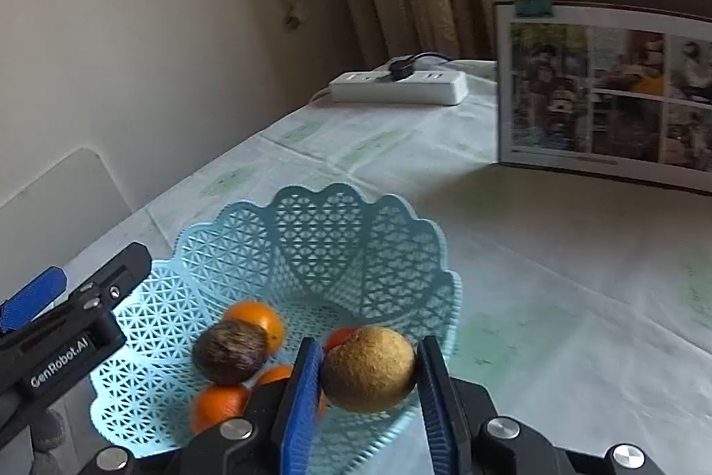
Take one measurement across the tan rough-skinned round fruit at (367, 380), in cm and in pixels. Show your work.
Real size ≈ 2.5 cm
Edge pixels: (367, 326), (367, 413)
Apparent size = 413 - 326 = 87 px
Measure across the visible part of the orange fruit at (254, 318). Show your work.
Real size ≈ 3.6 cm
Edge pixels: (234, 303), (283, 340)
Apparent size = sqrt((283 - 234)^2 + (340 - 303)^2) = 61 px
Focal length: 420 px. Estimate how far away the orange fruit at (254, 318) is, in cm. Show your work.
Depth = focal length * real size / apparent size = 420 * 3.6 / 61 = 24.8 cm
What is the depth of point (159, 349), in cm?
24.7
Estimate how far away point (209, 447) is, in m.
0.07
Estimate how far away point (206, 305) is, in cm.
28.2
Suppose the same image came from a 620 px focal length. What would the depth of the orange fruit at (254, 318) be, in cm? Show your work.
Depth = focal length * real size / apparent size = 620 * 3.6 / 61 = 36.6 cm
